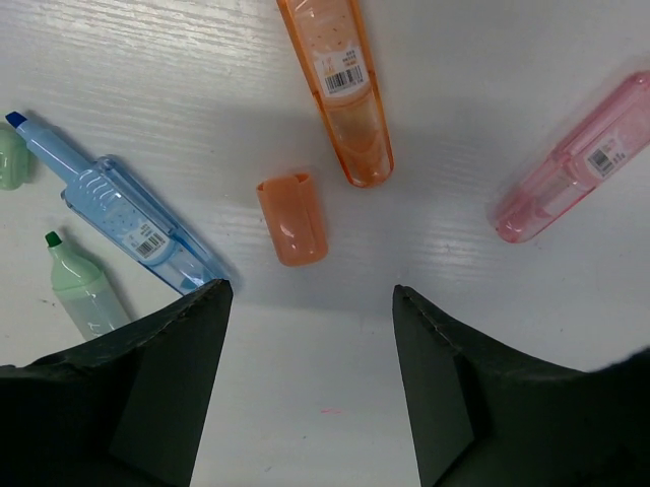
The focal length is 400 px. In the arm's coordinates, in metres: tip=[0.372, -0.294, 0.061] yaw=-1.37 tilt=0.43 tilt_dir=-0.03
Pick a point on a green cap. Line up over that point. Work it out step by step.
Green cap: pixel (14, 154)
Where the gripper would land: (304, 254)
Offset right in the picture ≈ -0.111 m
Offset up in the picture ≈ 0.045 m
Picture right, in the arm's axes = (cos(yaw), sin(yaw)) = (cos(-1.37), sin(-1.37)) = (0.199, -0.980)
Picture up, in the arm's axes = (-sin(yaw), cos(yaw)) = (0.980, 0.199)
Move = offset right * picture right + offset up * picture up = -0.111 * (0.199, -0.980) + 0.045 * (0.980, 0.199) = (0.022, 0.118) m
Target = tip + move = (0.372, -0.294) + (0.022, 0.118) = (0.394, -0.176) m
Distance to move = sqrt(0.022^2 + 0.118^2) = 0.120 m
Lined up already (within 0.02 m)? 0.120 >= 0.02, so no
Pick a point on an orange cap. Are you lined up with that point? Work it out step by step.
Orange cap: pixel (287, 198)
Where the gripper would land: (304, 254)
Offset right in the picture ≈ -0.007 m
Offset up in the picture ≈ 0.027 m
Picture right, in the arm's axes = (cos(yaw), sin(yaw)) = (cos(-1.37), sin(-1.37)) = (0.199, -0.980)
Picture up, in the arm's axes = (-sin(yaw), cos(yaw)) = (0.980, 0.199)
Move = offset right * picture right + offset up * picture up = -0.007 * (0.199, -0.980) + 0.027 * (0.980, 0.199) = (0.025, 0.012) m
Target = tip + move = (0.372, -0.294) + (0.025, 0.012) = (0.397, -0.282) m
Distance to move = sqrt(0.025^2 + 0.012^2) = 0.028 m
Lined up (within 0.02 m)? 0.028 >= 0.02, so no
